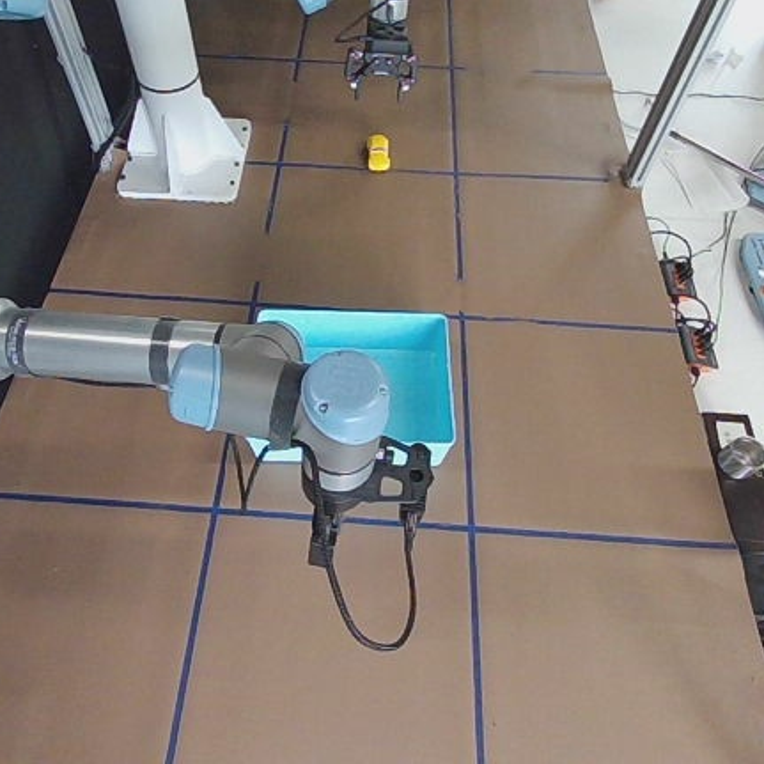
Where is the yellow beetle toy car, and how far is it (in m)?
(378, 144), 1.471 m
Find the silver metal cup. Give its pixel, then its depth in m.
(738, 458), 1.083 m
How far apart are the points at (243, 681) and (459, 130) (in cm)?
123.1
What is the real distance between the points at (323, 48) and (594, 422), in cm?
120.2
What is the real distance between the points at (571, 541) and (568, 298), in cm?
47.6
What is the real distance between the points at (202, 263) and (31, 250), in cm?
38.8
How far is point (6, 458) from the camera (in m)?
1.073
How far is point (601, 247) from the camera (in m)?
1.344
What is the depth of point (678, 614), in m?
0.936
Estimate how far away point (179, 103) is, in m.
1.304
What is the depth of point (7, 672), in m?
0.895
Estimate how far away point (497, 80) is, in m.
1.665
